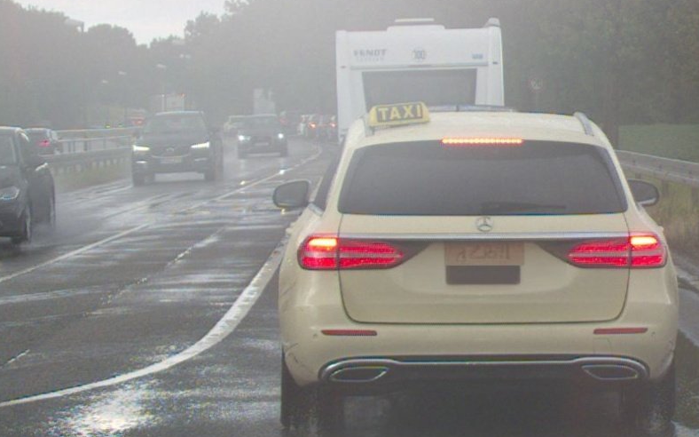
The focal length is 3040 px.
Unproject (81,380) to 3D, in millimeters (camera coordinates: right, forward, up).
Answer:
(-1496, 17127, -897)

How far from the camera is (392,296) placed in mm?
13169

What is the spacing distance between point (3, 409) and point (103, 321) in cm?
622

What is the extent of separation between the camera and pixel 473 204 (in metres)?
13.1

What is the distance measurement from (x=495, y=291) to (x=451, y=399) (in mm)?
535

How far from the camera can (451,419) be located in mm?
13103

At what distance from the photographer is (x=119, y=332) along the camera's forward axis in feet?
68.1

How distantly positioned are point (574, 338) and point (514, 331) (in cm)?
26

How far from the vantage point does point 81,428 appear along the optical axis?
14740mm

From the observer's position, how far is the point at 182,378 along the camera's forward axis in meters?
17.1

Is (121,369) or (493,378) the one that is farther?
(121,369)

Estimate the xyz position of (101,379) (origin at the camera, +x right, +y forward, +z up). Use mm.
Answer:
(-1396, 17277, -900)

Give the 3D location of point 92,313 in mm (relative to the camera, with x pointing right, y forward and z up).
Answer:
(-1928, 23072, -703)

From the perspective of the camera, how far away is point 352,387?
13120 millimetres

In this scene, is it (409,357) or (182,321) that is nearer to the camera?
(409,357)

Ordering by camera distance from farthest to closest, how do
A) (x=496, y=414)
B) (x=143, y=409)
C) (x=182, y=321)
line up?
(x=182, y=321)
(x=143, y=409)
(x=496, y=414)

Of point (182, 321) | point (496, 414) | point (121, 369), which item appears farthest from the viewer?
point (182, 321)

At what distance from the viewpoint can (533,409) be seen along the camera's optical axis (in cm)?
1322

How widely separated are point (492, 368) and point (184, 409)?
2.88 metres

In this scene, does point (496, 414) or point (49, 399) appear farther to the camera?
point (49, 399)

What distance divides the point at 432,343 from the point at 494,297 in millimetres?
337

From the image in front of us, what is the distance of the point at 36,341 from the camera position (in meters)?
20.1

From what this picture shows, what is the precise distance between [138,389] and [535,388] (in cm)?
418
